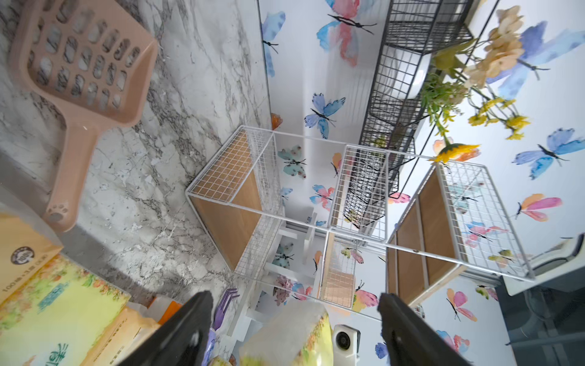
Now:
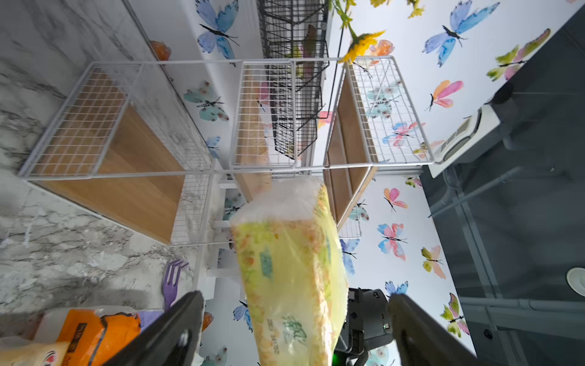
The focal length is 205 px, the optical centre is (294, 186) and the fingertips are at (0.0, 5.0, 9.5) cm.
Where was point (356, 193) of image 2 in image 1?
[434, 285]
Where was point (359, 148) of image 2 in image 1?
[445, 241]
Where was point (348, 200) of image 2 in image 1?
[421, 290]
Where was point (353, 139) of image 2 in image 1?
[438, 229]
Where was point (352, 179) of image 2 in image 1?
[429, 269]
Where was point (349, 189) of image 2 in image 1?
[424, 278]
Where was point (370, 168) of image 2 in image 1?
[458, 266]
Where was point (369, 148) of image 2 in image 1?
[459, 245]
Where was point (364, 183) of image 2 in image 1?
[447, 278]
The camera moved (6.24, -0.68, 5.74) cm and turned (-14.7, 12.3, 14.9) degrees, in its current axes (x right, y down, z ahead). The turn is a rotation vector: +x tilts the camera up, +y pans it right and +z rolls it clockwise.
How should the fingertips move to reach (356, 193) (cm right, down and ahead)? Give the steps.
In image 1: (434, 285)
Lens distortion: small
Without the rotation = (434, 285) rotated by (14.7, -12.3, -14.9) degrees = (382, 193)
Shift in x = 382 - 356 = 26 px
Pixels from centre = 382 - 294 = 88 px
Depth = (focal length · move right - pixels from centre · move ahead) / shift = (205 · 6.24 - 88 · 5.74) / 26 = (1279.2 - 505.12) / 26 = 774.08 / 26 = 29.8 cm
Right of the camera ≈ 8.9 cm
Down from the camera ≈ 0.9 cm
Offset = (right, down, depth) - fingertips = (8.9, 0.9, 29.8) - (0.0, 5.0, 9.5) = (8.9, -4.1, 20.3) cm
Would the fingertips close on that exact spot? no
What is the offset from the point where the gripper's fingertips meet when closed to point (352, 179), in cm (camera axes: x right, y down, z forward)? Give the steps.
In image 1: (429, 269)
Lens distortion: small
Without the rotation = (429, 269) rotated by (14.7, -12.3, -14.9) degrees = (376, 181)
Shift in x = 376 - 352 = 24 px
Pixels from centre = 376 - 294 = 82 px
Depth = (focal length · move right - pixels from centre · move ahead) / shift = (205 · 6.24 - 82 · 5.74) / 24 = (1279.2 - 470.68) / 24 = 808.52 / 24 = 33.7 cm
Right of the camera = (x - centre x) · depth / focal length = (352 - 294) · 33.7 / 205 = 9.5 cm
Down from the camera = (y - centre y) · depth / focal length = (179 - 186) · 33.7 / 205 = -1.2 cm
Offset = (right, down, depth) - fingertips = (9.5, -1.2, 33.7) - (0.0, 5.0, 9.5) = (9.5, -6.2, 24.2) cm
Would the fingertips close on that exact spot? no
